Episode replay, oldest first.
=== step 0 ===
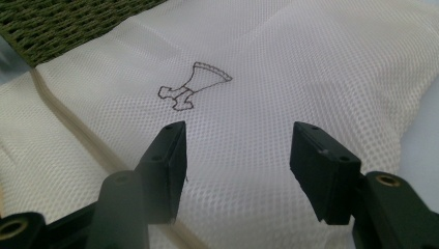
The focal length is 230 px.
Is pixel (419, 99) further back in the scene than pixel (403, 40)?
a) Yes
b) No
b
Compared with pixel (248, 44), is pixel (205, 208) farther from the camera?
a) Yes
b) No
b
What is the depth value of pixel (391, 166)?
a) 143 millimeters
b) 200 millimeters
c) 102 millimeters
a
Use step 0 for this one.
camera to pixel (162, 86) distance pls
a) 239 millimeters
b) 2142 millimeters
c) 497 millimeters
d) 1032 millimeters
a
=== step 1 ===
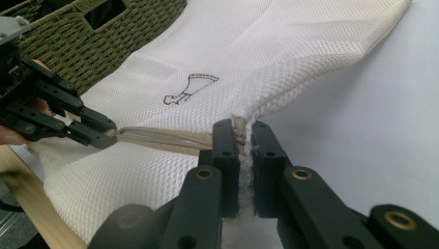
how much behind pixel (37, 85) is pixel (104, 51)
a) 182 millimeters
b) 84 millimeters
a
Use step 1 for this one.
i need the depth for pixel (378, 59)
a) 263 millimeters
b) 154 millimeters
a
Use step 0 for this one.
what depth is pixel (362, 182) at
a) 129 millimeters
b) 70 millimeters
b
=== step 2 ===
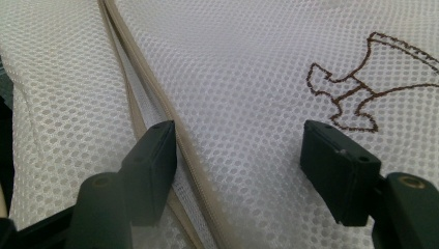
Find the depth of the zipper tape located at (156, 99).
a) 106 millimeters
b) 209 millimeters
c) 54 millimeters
a
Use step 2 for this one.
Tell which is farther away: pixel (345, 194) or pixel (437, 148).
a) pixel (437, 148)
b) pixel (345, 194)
a
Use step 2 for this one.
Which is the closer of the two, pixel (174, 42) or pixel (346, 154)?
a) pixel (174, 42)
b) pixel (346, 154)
b
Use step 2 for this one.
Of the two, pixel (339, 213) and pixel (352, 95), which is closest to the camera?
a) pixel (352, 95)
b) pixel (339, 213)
b
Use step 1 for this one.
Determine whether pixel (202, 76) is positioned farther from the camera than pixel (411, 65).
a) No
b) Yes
b
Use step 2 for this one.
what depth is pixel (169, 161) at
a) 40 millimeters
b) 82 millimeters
b
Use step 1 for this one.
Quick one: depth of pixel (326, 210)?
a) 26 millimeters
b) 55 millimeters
b
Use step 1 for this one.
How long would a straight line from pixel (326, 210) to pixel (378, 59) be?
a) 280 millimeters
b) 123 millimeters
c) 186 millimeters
a
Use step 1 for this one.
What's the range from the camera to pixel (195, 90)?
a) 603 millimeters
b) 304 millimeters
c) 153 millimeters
b
